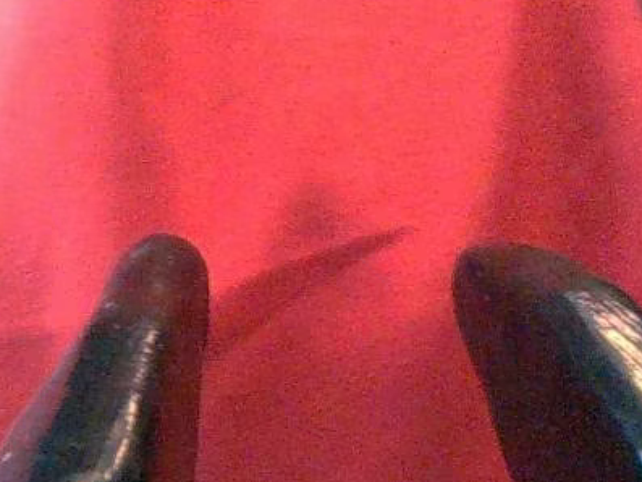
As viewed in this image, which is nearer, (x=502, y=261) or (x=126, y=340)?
(x=126, y=340)

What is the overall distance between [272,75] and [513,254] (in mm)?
62

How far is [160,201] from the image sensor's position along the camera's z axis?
121mm

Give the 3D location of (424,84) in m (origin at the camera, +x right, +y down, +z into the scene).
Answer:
(0.020, -0.030, 0.129)

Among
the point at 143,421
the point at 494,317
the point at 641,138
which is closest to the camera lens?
the point at 143,421

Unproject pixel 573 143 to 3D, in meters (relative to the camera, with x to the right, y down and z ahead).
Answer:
(0.046, -0.018, 0.123)

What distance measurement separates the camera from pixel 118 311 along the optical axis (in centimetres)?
7.1

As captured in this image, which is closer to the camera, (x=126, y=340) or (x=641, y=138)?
(x=126, y=340)

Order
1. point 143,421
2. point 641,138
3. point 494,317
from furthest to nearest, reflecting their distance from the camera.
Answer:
point 641,138 → point 494,317 → point 143,421

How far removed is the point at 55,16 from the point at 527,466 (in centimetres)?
12.0

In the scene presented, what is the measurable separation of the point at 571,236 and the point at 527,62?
0.117ft

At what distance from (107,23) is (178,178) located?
3.6 centimetres

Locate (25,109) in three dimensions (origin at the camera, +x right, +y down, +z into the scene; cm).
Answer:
(-6.0, -2.7, 12.6)

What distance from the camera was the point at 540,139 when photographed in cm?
12.5

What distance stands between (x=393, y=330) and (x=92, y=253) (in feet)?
0.19

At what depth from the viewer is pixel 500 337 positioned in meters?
0.09

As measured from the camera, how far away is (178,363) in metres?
0.07

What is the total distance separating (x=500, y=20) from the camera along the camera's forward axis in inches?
5.17

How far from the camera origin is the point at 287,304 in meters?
0.12

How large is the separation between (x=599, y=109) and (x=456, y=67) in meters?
0.03

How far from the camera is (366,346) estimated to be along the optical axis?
0.12 m

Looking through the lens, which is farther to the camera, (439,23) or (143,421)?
(439,23)

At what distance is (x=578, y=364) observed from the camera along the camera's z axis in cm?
6.8
